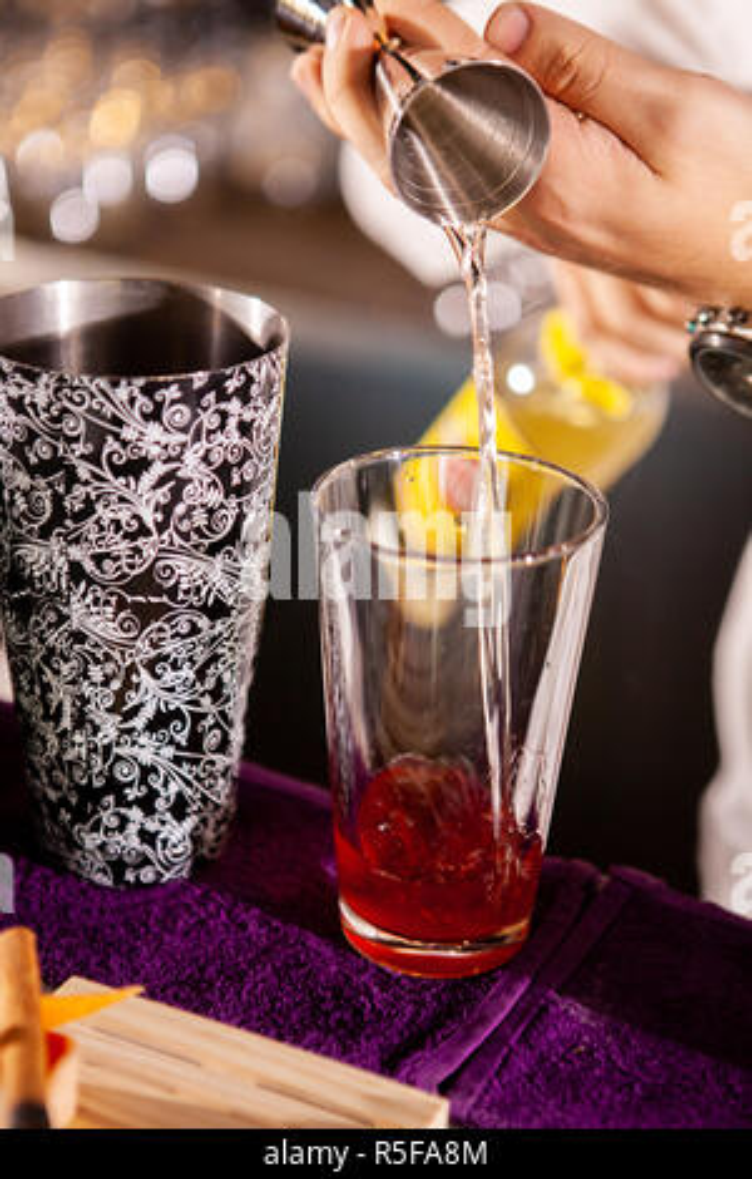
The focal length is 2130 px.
(1) How wide is the clear glass tumbler from the gripper's point of view? Use cm.
Solution: Roughly 7.1 centimetres.
(2) Along its longest axis, how long is the clear glass tumbler? Use cm.
Solution: About 15.1 centimetres.
